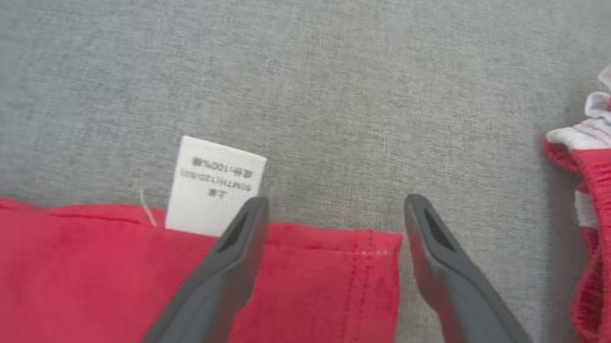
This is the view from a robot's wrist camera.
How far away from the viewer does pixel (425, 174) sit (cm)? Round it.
14 centimeters from the camera.

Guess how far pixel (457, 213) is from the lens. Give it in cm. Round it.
About 13 centimeters.

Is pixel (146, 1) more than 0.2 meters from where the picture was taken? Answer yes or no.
no

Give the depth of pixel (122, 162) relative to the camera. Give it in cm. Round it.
That's 14 centimeters.

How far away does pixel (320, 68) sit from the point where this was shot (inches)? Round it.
6 inches.

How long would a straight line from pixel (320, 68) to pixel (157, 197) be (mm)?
Roughly 86 millimeters in a straight line.

